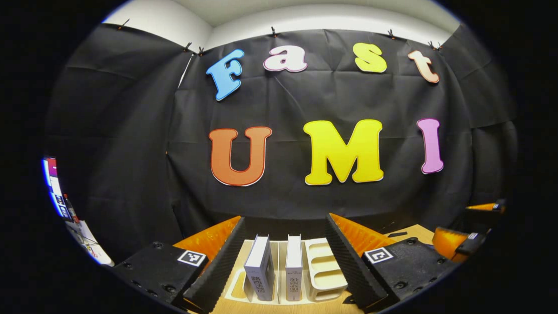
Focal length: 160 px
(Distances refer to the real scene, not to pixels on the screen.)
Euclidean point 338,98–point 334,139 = 8.7 inches
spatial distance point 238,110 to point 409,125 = 32.8 inches
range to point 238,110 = 29.6 inches
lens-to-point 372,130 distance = 23.5 inches
